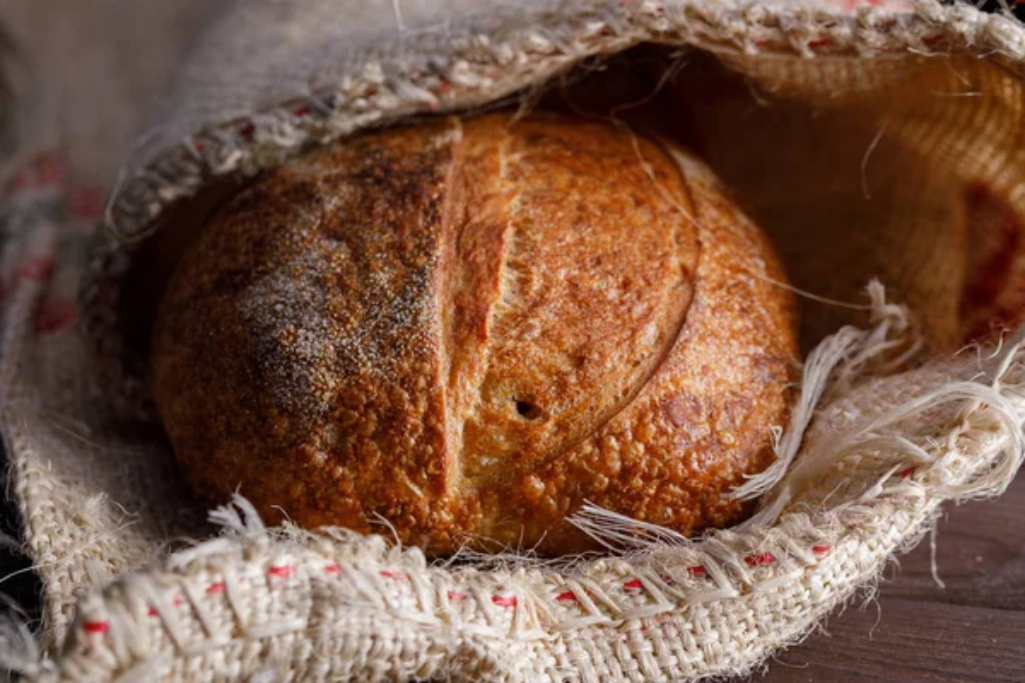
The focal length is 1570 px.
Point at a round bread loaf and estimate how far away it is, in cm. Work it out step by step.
Pixel: (475, 335)
Endpoints: (152, 345), (793, 330)
Size in the image = sqrt((793 - 152)**2 + (345 - 330)**2) = 641 px
Real size ~ 20.0 cm
Distance from the camera = focal length * real size / size in the image = 1570 * 20.0 / 641 = 49.0 cm
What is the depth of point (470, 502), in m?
0.48
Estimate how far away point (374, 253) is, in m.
0.49
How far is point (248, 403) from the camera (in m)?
0.49
